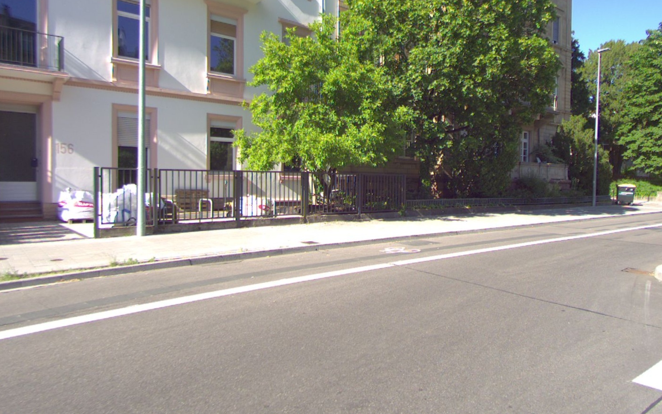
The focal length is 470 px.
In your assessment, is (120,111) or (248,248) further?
(120,111)

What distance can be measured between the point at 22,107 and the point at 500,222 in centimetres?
1521

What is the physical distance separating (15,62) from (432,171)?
14.6m

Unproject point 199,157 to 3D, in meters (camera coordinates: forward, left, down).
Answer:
(16.89, 4.68, -1.70)

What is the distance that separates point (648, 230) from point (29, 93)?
19.2 m

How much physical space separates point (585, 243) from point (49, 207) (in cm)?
1494

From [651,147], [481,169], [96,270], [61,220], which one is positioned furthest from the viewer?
[651,147]

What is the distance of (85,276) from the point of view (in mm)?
7224

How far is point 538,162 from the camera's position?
24.6 m

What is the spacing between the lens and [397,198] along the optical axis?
17624 millimetres

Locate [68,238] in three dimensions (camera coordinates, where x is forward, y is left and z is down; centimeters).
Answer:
(1051, 571, 66)

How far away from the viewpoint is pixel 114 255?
28.4 feet

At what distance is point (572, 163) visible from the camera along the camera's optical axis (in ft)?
93.0

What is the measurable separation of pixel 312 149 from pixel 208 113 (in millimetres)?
5342

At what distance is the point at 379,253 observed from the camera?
9702 mm

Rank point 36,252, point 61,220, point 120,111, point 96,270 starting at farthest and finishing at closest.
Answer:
1. point 120,111
2. point 61,220
3. point 36,252
4. point 96,270

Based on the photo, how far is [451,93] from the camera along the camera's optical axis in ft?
57.6

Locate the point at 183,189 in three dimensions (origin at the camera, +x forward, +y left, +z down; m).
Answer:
(16.47, 5.10, -0.58)

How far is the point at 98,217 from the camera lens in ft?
35.4

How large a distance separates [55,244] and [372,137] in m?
8.75

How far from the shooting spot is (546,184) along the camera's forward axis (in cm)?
2316

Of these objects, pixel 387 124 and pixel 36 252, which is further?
pixel 387 124
